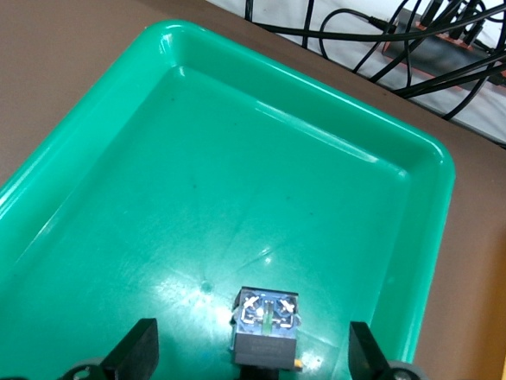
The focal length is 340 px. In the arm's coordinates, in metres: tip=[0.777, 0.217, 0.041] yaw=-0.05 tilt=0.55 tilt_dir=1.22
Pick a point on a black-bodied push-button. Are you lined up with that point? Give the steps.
Black-bodied push-button: at (266, 324)
Where the gripper would land: (252, 332)
Gap right in the image ≈ 0.007 m
Gap up in the image ≈ 0.004 m
Image right, in the arm's axes = (cos(yaw), sin(yaw)) = (cos(-0.05), sin(-0.05)) = (0.999, -0.050)
Image up, in the arm's axes = (-sin(yaw), cos(yaw)) = (0.050, 0.999)
Move = gap right × image right + gap up × image up = 0.007 × (0.999, -0.050) + 0.004 × (0.050, 0.999) = (0.007, 0.004) m
Target = tip + move = (0.777, 0.217) + (0.007, 0.004) = (0.784, 0.221) m
Distance to move = √(0.007² + 0.004²) = 0.008 m
Lined up (within 0.02 m)? 0.008 < 0.02, so yes
